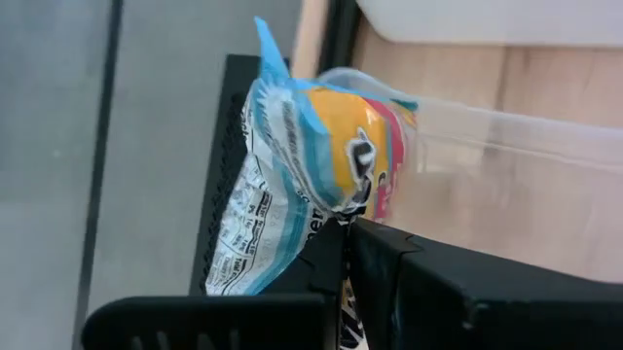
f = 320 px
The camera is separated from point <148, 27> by 1.38 m.
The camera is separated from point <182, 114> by 1.32 m.
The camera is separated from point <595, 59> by 0.18 m.
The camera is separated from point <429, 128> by 0.21 m.
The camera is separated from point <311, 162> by 0.10 m.
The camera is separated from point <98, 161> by 1.50 m.
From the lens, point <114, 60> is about 1.46 m away.
